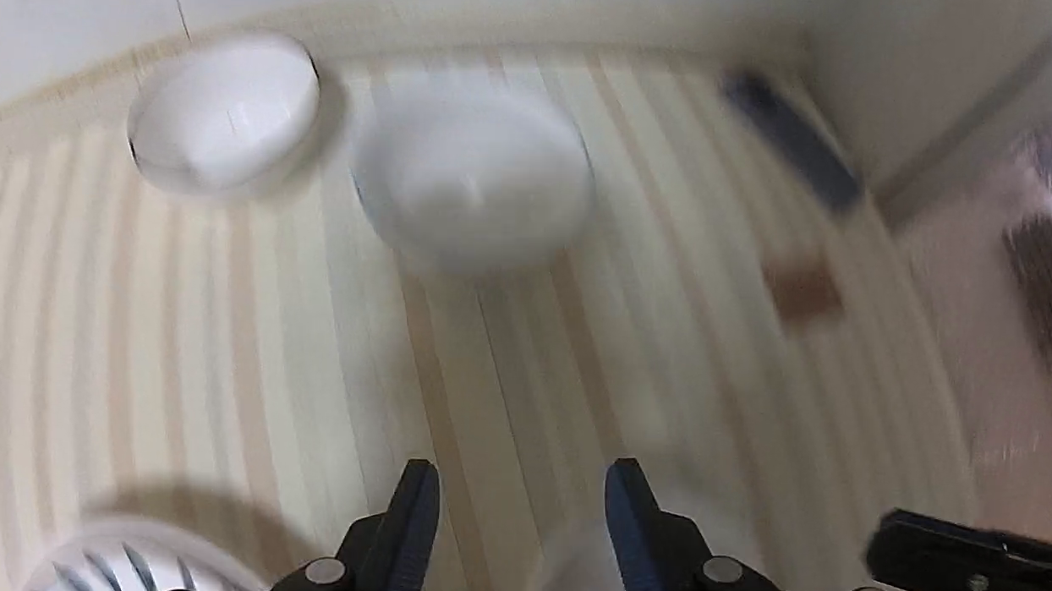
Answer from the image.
1. Check whether the width of the white bowl at pixel [470, 179] is under 0.3 m.
Options: No | Yes
Yes
2. How far back from the lens is the striped cream cloth at pixel [123, 354]?
Options: 0.434 m | 0.830 m | 0.227 m
0.227 m
